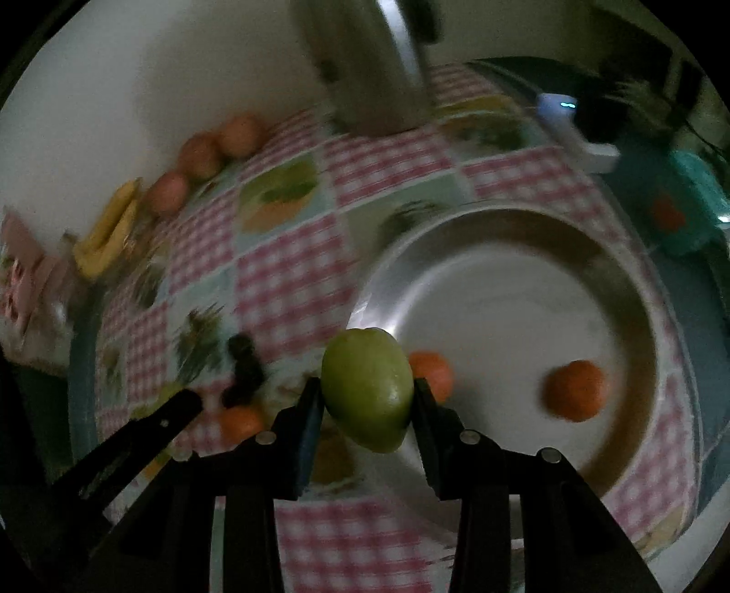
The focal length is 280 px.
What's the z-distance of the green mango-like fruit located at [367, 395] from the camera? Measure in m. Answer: In this image, the depth of the green mango-like fruit located at [367, 395] is roughly 0.098m.
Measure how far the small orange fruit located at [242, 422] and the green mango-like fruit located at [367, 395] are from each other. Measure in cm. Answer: The green mango-like fruit located at [367, 395] lies at a distance from the small orange fruit located at [242, 422] of about 14.1cm.
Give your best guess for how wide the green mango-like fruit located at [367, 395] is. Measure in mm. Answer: The width across the green mango-like fruit located at [367, 395] works out to 36mm.
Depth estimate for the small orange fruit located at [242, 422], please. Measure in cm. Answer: The small orange fruit located at [242, 422] appears at a camera distance of 18.8cm.
